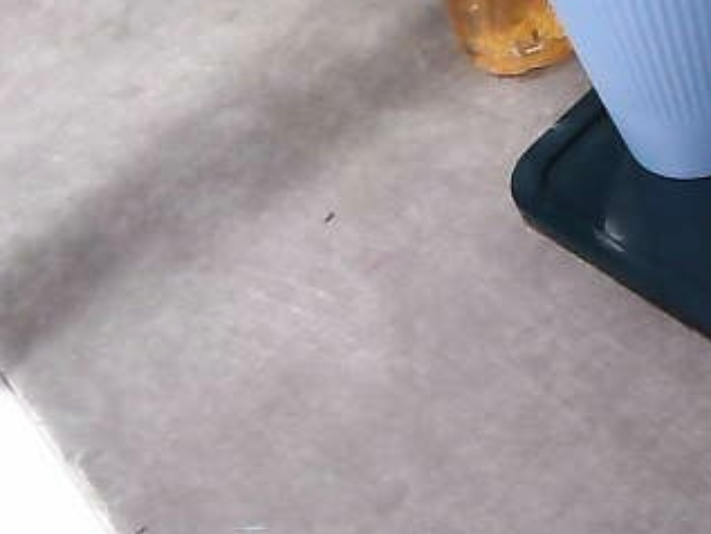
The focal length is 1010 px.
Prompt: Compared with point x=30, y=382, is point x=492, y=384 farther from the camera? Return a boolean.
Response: False

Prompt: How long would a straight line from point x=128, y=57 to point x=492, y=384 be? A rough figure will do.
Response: Roughly 14 inches.

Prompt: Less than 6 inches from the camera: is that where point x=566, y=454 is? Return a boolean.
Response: False

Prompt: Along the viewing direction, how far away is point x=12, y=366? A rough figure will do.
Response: 19 inches, roughly.

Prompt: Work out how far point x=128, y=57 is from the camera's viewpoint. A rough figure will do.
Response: It's about 25 inches away.

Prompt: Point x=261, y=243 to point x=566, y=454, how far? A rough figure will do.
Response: Best guess: 8 inches.

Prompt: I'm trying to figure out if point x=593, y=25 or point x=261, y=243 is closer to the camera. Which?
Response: Point x=593, y=25.

